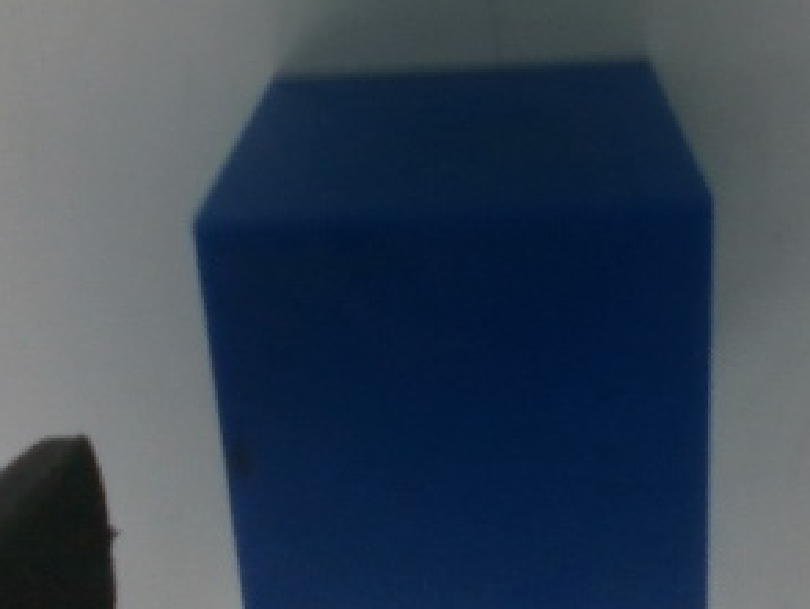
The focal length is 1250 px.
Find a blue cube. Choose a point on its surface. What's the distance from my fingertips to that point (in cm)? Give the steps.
Where the fingertips would meet: pixel (500, 529), depth ≈ 11.9 cm
Blue cube: pixel (455, 216), depth ≈ 12.2 cm
Ahead = object depth - fingertip depth = 12.2 - 11.9 = 0.3 cm
Right of the fingertips ≈ -0.4 cm
Down from the fingertips ≈ -3.0 cm
Total distance = sqrt(ahead^2 + right^2 + down^2) = sqrt(0.3^2 + (-0.4)^2 + (-3.0)^2) = 3.0 cm
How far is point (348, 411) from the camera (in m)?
0.127
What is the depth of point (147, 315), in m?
0.182
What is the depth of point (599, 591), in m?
0.134
